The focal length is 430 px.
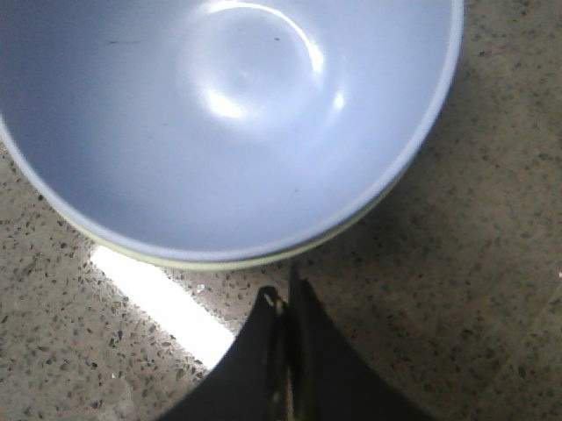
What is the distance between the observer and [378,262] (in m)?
0.169

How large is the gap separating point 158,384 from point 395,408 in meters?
0.124

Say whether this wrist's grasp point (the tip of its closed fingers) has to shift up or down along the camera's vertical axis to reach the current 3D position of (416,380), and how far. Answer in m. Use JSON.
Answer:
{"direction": "down", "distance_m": 0.033}

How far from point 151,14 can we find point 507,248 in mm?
163

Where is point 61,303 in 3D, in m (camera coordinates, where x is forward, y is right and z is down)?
(0.174, -0.086, 0.041)

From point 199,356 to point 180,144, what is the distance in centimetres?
8.0

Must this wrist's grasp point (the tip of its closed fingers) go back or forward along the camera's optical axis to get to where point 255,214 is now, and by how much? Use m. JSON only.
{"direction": "forward", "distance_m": 0.018}

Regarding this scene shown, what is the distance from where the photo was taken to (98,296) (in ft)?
0.569

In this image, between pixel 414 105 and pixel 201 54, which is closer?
pixel 414 105

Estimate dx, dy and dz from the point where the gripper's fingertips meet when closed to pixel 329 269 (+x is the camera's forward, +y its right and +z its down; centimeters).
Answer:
(5.3, 1.7, -0.5)

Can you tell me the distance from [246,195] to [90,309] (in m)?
0.083

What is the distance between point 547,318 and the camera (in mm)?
160

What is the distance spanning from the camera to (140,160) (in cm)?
15.0

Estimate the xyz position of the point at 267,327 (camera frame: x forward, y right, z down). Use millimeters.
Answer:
(90, -2, 26)

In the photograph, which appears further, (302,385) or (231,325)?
(231,325)

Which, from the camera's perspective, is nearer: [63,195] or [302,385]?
[302,385]

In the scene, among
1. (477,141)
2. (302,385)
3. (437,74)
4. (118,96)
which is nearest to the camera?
(302,385)

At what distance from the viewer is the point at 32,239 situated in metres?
0.182

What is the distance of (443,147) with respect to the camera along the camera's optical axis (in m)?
0.180

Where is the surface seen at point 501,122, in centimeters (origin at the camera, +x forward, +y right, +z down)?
(18.1, 9.3, -3.2)

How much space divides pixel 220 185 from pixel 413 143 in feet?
0.222

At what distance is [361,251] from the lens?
0.171m

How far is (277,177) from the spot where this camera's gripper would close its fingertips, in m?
0.052

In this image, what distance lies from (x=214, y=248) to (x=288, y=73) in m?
0.083

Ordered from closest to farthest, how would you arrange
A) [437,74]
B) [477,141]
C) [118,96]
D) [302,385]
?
1. [302,385]
2. [437,74]
3. [118,96]
4. [477,141]

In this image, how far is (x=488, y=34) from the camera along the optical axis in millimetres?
193

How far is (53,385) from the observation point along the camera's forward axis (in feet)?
0.544
